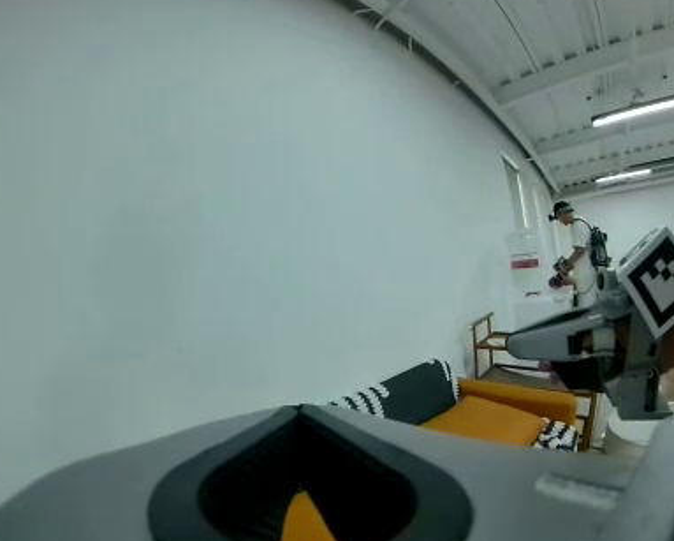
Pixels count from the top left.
Out of the spot at (x=285, y=303) and the spot at (x=454, y=258), which one is the farther away?
Answer:
the spot at (x=454, y=258)
Give me the direct distance from the spot at (x=285, y=303) to the spot at (x=537, y=259). A rough figure will do.
Answer:
roughly 1783 millimetres
depth of the spot at (x=514, y=157)
A rough figure will do.
Answer:
roughly 3120 millimetres
Which lies at the greater depth: the spot at (x=268, y=125) or the spot at (x=344, y=163)?
Answer:
the spot at (x=344, y=163)
Estimate the camera's range to the spot at (x=537, y=259). A rough figure will do.
Answer:
roughly 1677 millimetres
The spot at (x=289, y=205) — depth? A rough figure will do.
Answer:
roughly 857 millimetres
Now find how far the spot at (x=514, y=157) is from the spot at (x=268, y=125). A rough figure will do.
Answer:
roughly 3572 millimetres
Estimate the real-world distance between the spot at (x=454, y=258) and the spot at (x=289, y=205). A rough figure will do.
Answer:
roughly 1114 millimetres
